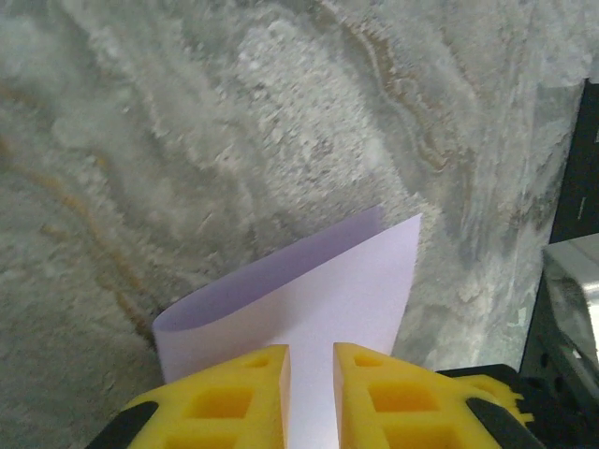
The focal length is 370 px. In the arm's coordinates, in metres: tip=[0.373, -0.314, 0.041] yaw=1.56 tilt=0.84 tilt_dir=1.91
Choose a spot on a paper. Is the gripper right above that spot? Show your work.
Paper: pixel (318, 291)
Going straight down, the gripper lands at: (253, 333)
Gap right in the picture: about 0.029 m
Gap up in the picture: about 0.005 m
Picture right, in the arm's axes = (cos(yaw), sin(yaw)) = (cos(1.56), sin(1.56)) = (0.011, 1.000)
Picture up, in the arm's axes = (-sin(yaw), cos(yaw)) = (-1.000, 0.011)
Move = gap right * picture right + gap up * picture up = 0.029 * (0.011, 1.000) + 0.005 * (-1.000, 0.011) = (-0.005, 0.029) m
New position = tip + move = (0.373, -0.314) + (-0.005, 0.029) = (0.368, -0.285) m
Length of the move = sqrt((-0.005)^2 + 0.029^2) = 0.029 m
Lined up (within 0.02 m)? 0.029 >= 0.02, so no
